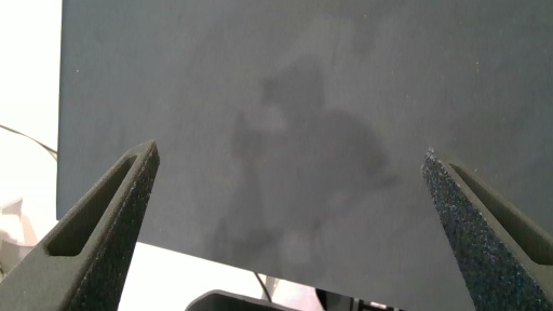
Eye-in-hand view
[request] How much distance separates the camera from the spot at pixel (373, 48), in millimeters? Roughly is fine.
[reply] Roughly 340 mm
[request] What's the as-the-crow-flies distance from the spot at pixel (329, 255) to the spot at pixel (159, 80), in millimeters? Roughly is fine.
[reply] Roughly 266 mm
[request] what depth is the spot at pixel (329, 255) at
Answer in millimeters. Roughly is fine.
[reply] Roughly 395 mm
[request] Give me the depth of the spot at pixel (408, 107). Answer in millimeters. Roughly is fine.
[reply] Roughly 351 mm
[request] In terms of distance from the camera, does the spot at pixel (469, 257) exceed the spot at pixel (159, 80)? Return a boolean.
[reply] False
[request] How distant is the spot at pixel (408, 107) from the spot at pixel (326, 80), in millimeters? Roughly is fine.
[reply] Roughly 85 mm
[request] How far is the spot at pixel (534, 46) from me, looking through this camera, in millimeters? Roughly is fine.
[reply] Roughly 331 mm
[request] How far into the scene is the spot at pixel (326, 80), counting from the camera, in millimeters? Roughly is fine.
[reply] Roughly 350 mm
